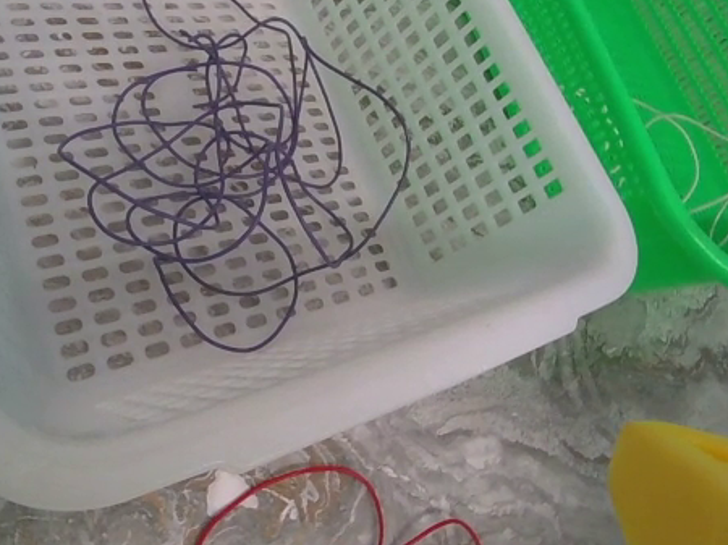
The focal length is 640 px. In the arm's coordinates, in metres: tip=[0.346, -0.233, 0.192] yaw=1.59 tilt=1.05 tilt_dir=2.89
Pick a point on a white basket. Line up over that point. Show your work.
White basket: pixel (520, 316)
Where the gripper would land: (95, 539)
Error right in the image ≈ 0.115 m
Error up in the image ≈ 0.066 m
Image right, in the arm's axes = (cos(yaw), sin(yaw)) = (cos(1.59), sin(1.59)) = (-0.019, 1.000)
Image up, in the arm's axes = (-sin(yaw), cos(yaw)) = (-1.000, -0.019)
Move = error right * image right + error up * image up = 0.115 * (-0.019, 1.000) + 0.066 * (-1.000, -0.019) = (-0.068, 0.114) m
Goal = tip + move = (0.346, -0.233) + (-0.068, 0.114) = (0.278, -0.119) m
Length of the move = sqrt((-0.068)^2 + 0.114^2) = 0.133 m
Lined up before moving (within 0.02 m)? 0.133 >= 0.02, so no
